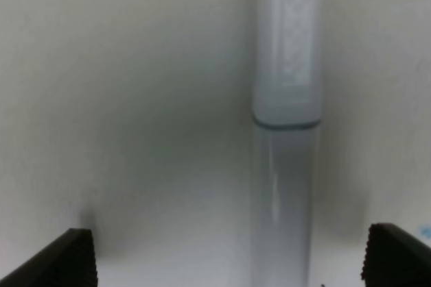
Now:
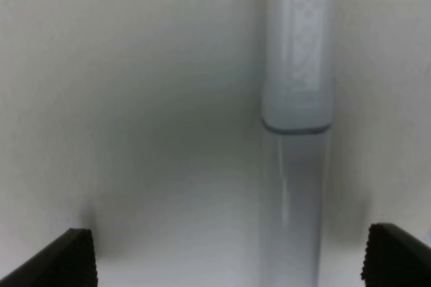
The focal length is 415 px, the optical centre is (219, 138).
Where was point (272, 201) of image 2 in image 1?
[263, 198]
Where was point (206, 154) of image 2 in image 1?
[197, 150]
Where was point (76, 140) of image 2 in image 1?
[66, 134]
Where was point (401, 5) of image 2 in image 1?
[393, 0]
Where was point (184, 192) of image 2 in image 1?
[175, 188]
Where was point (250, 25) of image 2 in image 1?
[241, 20]
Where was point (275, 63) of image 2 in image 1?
[265, 58]
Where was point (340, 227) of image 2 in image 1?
[333, 226]
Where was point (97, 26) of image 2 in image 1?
[86, 20]
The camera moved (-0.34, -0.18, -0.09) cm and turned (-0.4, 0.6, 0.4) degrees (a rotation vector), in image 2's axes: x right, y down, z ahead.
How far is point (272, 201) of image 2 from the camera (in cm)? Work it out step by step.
Match in image 1: (263, 198)
Lens distortion: small
With the camera's turn undone = (263, 198) rotated by (0.4, -0.6, -0.4) degrees = (259, 195)
Disparity in x = 259 - 272 = -13 px
Pixels from centre = 259 - 219 = 40 px
Depth = (focal length * move right - pixels from centre * move ahead) / disparity = (415 * (-0.34) - 40 * (-0.09)) / (-13) = (-141.1 - (-3.6)) / (-13) = -137.5 / (-13) = 10.6 cm
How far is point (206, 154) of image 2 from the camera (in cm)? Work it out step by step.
Match in image 1: (197, 150)
Lens distortion: small
With the camera's turn undone = (197, 150) rotated by (0.4, -0.6, -0.4) degrees = (193, 147)
Disparity in x = 193 - 206 = -13 px
Pixels from centre = 193 - 219 = -26 px
Depth = (focal length * move right - pixels from centre * move ahead) / disparity = (415 * (-0.34) - (-26) * (-0.09)) / (-13) = (-141.1 - 2.34) / (-13) = -143.44 / (-13) = 11.0 cm
